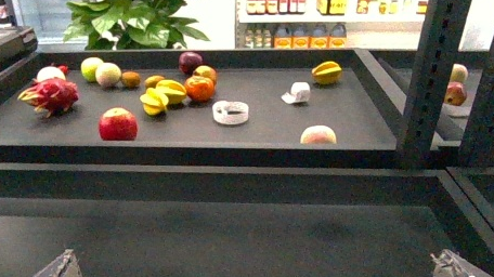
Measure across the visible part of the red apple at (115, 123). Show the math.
Real span ≈ 9.1 cm
Edges: (99, 123), (137, 123)
Span in pixels = 137 - 99 = 38 px
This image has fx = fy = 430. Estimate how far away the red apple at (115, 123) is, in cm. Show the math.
Distance = focal length · real span / span in pixels = 430 · 9.1 / 38 = 103.0 cm
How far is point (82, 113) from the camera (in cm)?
124.6
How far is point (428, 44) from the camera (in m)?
0.716
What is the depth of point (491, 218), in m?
0.701
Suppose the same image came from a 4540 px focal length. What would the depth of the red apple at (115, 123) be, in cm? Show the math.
Distance = focal length · real span / span in pixels = 4540 · 9.1 / 38 = 1087.2 cm
